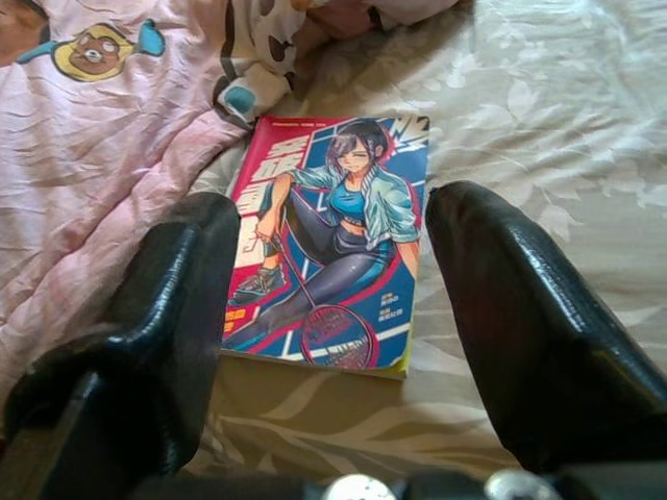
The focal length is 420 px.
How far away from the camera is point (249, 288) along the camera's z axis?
0.926ft

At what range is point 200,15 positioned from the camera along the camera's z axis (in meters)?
0.39

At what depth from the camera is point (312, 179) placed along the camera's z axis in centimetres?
32.5

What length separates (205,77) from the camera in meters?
0.37

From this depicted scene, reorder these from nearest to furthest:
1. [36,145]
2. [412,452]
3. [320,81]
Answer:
[412,452] < [36,145] < [320,81]

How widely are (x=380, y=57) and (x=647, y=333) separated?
31.9 cm

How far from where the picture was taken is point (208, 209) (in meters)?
0.09

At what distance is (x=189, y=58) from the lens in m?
0.37

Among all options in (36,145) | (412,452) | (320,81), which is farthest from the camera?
(320,81)

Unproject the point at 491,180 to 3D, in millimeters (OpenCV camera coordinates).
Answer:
(124, -50, 314)

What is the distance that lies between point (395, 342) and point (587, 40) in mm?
363

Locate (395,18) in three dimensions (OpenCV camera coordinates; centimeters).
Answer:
(6.5, -22.2, 40.0)

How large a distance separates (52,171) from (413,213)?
0.927ft

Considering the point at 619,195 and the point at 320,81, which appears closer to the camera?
the point at 619,195

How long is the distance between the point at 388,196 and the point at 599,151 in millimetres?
170

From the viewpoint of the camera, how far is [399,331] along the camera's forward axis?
247 millimetres

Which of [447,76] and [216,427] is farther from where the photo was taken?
[447,76]

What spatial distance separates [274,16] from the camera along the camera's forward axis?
344 millimetres

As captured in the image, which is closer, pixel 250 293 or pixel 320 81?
pixel 250 293

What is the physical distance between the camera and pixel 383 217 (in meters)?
0.30

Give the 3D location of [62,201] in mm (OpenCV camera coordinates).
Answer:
(-208, -34, 320)

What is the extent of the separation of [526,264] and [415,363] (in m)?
0.20

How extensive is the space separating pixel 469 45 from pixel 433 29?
1.69 inches
